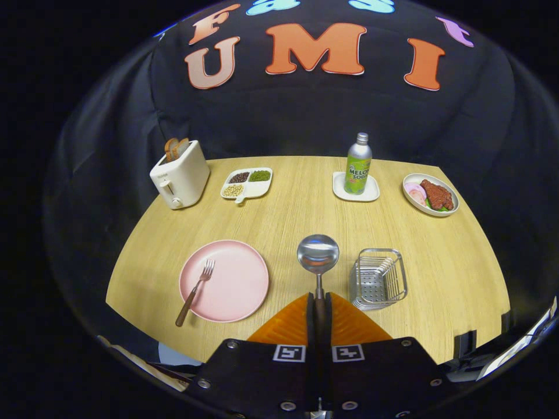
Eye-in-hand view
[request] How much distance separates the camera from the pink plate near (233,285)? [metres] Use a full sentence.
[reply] The camera sees the pink plate near (233,285) at a depth of 0.344 metres.
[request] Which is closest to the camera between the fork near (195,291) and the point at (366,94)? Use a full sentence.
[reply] Of the fork near (195,291) and the point at (366,94), the lower depth value goes to the fork near (195,291).
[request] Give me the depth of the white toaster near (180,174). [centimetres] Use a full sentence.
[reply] The white toaster near (180,174) lies at roughly 47.4 centimetres from the camera.
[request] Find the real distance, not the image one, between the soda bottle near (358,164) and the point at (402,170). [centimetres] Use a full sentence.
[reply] The distance from the soda bottle near (358,164) to the point at (402,170) is 29.2 centimetres.
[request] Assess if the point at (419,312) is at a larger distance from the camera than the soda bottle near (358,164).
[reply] No
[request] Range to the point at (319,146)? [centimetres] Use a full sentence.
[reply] Along the camera's viewing axis, the point at (319,146) is 73.9 centimetres out.
